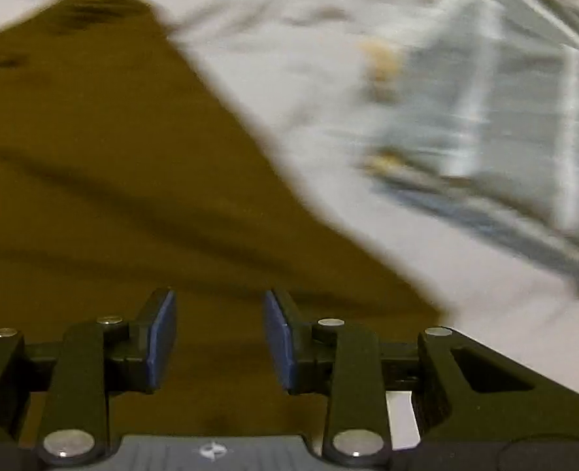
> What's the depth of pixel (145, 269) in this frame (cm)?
Pixel (145, 269) sits about 24.6 centimeters away.
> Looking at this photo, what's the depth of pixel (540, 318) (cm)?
I'd say 24.9 centimeters.
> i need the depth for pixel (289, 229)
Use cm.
That's 27.0 centimeters.
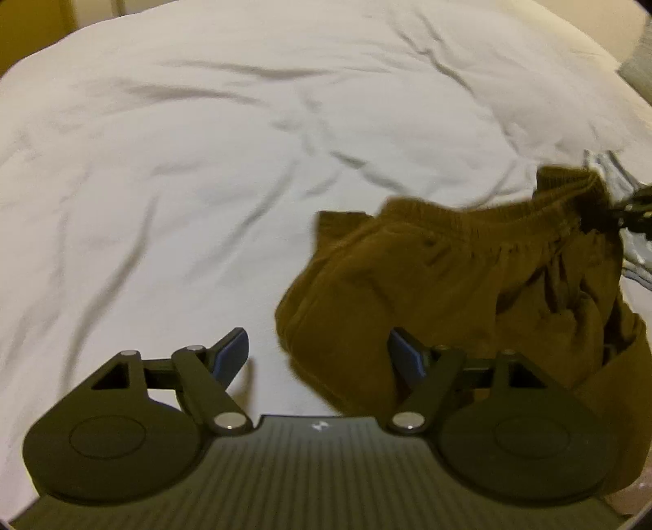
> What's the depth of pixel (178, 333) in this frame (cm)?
Pixel (178, 333) sits about 20.0 centimeters away.
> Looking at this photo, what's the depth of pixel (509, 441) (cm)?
I'd say 4.8 centimeters.
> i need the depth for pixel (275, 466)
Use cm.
That's 4.9 centimeters.
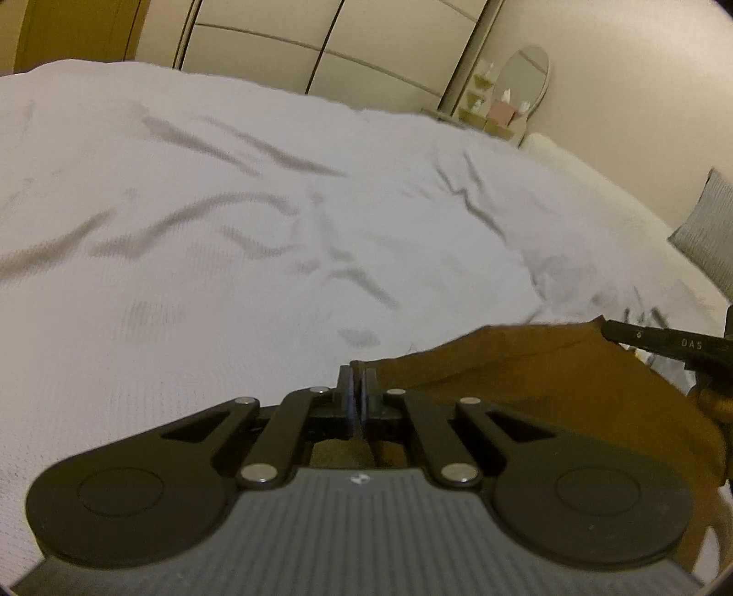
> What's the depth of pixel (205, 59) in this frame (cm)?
Pixel (205, 59) sits about 170.0 centimeters away.
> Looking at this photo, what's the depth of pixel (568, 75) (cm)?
I'd say 145.7 centimeters.
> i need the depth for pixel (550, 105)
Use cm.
That's 161.1 centimeters.
